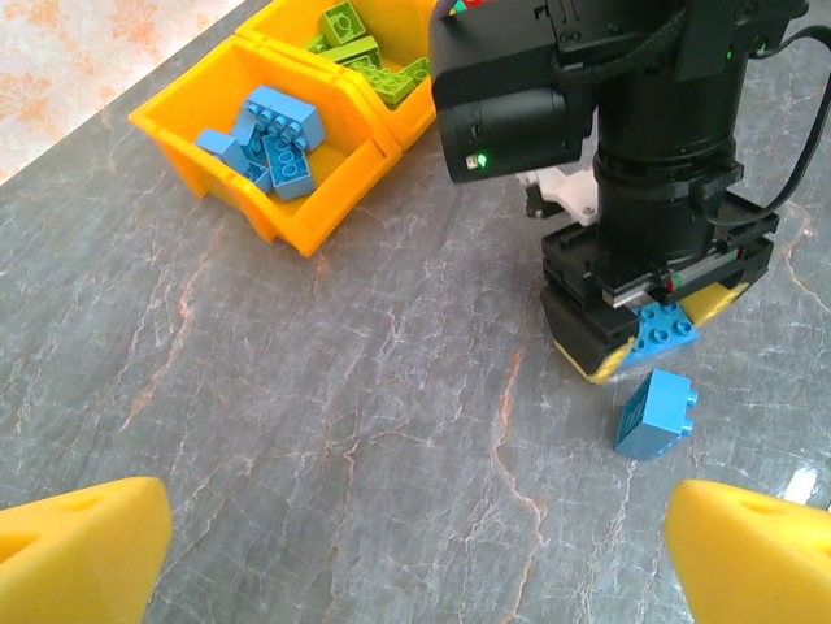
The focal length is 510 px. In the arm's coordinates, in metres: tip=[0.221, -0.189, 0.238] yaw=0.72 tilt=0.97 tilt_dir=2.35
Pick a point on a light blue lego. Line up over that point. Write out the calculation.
Light blue lego: pixel (668, 328)
Spot straight below the gripper: (456, 569)
Gap right in the picture ≈ 0.137 m
Gap up in the picture ≈ 0.131 m
Picture right, in the arm's axes = (cos(yaw), sin(yaw)) = (cos(0.72), sin(0.72)) = (0.752, 0.659)
Picture up, in the arm's axes = (-sin(yaw), cos(yaw)) = (-0.659, 0.752)
Move = gap right × picture right + gap up × picture up = 0.137 × (0.752, 0.659) + 0.131 × (-0.659, 0.752) = (0.017, 0.189) m
Target = tip + move = (0.221, -0.189) + (0.017, 0.189) = (0.238, 0.000) m
Distance to move = √(0.017² + 0.189²) = 0.190 m
Lined up already (within 0.02 m)? 0.190 ≥ 0.02, so no
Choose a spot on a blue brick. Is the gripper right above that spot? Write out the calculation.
Blue brick: pixel (275, 109)
Spot straight below the gripper: (456, 569)
Gap right in the picture ≈ -0.129 m
Gap up in the picture ≈ 0.332 m
Picture right, in the arm's axes = (cos(yaw), sin(yaw)) = (cos(0.72), sin(0.72)) = (0.752, 0.659)
Picture up, in the arm's axes = (-sin(yaw), cos(yaw)) = (-0.659, 0.752)
Move = gap right × picture right + gap up × picture up = -0.129 × (0.752, 0.659) + 0.332 × (-0.659, 0.752) = (-0.316, 0.165) m
Target = tip + move = (0.221, -0.189) + (-0.316, 0.165) = (-0.095, -0.024) m
Distance to move = √((-0.316)² + 0.165²) = 0.356 m
Lined up (within 0.02 m)? 0.356 ≥ 0.02, so no
